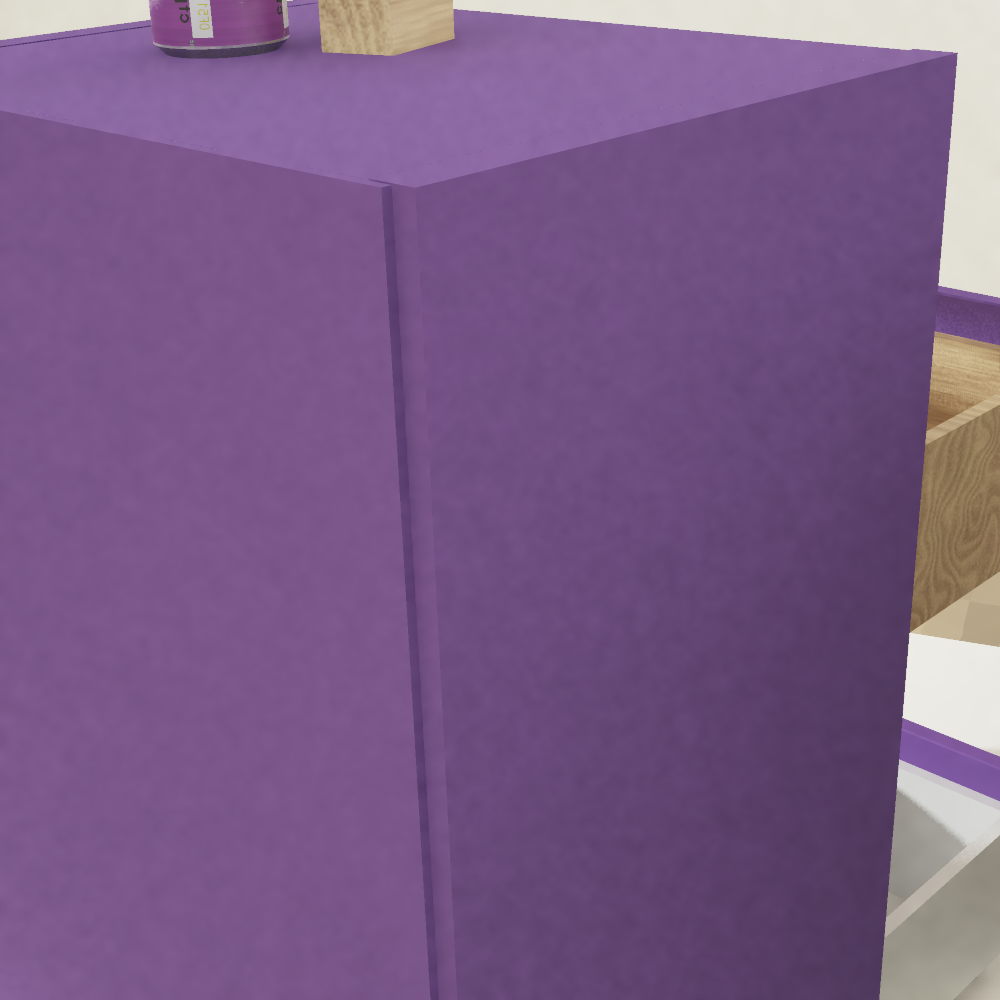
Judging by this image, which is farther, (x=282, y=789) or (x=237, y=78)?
(x=237, y=78)

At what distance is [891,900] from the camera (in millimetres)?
958

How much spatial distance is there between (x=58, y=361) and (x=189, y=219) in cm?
10.7

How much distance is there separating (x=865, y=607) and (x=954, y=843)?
0.351 metres

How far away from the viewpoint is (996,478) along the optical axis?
74.7 centimetres

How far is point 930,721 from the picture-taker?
1.177 metres

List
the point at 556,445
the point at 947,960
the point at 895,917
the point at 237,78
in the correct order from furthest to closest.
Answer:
the point at 947,960
the point at 895,917
the point at 237,78
the point at 556,445

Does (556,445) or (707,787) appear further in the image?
(707,787)

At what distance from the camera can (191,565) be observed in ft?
1.719

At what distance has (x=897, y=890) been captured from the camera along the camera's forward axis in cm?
96.0

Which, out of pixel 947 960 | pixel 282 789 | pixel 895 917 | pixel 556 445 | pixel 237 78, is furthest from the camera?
pixel 947 960

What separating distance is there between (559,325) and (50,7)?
12.611ft

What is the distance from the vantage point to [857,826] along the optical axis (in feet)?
2.206

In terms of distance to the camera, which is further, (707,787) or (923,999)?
(923,999)

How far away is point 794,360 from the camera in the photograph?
542 mm

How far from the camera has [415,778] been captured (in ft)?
1.544

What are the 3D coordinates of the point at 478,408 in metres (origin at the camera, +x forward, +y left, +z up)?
(0.434, 0.006, 0.025)

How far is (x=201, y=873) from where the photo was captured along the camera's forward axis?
0.589m

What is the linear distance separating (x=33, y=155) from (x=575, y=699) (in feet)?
0.805

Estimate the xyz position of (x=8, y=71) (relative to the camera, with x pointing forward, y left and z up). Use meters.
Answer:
(0.597, 0.183, 0.160)

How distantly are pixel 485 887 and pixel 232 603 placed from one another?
0.120 metres

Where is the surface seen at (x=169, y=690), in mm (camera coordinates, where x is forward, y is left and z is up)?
(562, 116, -67)

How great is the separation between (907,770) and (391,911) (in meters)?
0.504
